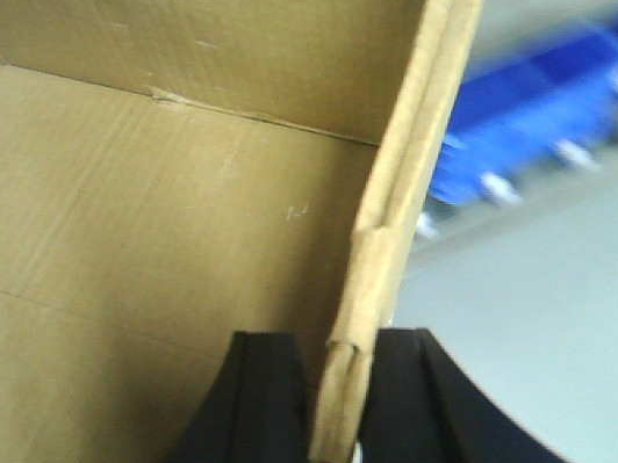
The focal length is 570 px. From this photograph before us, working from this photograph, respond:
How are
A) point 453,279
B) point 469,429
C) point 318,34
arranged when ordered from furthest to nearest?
point 453,279 > point 318,34 > point 469,429

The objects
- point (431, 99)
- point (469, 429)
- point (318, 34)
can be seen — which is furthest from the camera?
point (318, 34)

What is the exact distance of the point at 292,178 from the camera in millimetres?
337

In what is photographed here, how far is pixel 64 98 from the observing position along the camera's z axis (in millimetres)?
372

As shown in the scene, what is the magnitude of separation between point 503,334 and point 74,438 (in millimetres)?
950

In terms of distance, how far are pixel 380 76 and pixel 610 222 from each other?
1.12 metres

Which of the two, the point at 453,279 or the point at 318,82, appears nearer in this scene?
the point at 318,82

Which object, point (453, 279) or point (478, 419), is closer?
point (478, 419)

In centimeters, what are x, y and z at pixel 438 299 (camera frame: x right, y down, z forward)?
(27.5, 14.6, 122.3)

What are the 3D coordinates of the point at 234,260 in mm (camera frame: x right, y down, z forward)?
(-41, 16, 316)

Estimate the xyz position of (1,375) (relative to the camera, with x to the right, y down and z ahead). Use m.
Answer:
(-0.154, 0.072, 0.298)

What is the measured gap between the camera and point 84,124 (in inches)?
14.30

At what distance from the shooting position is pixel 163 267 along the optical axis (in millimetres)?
321

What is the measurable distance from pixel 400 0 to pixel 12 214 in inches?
9.87

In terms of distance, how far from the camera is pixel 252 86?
329mm

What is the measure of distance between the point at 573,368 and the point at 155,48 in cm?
107.8

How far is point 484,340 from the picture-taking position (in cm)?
112.5

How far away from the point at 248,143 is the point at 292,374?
0.879 feet

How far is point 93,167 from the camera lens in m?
0.35

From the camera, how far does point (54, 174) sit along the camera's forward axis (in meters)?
0.35

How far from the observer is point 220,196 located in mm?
337

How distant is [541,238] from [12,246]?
1116 mm
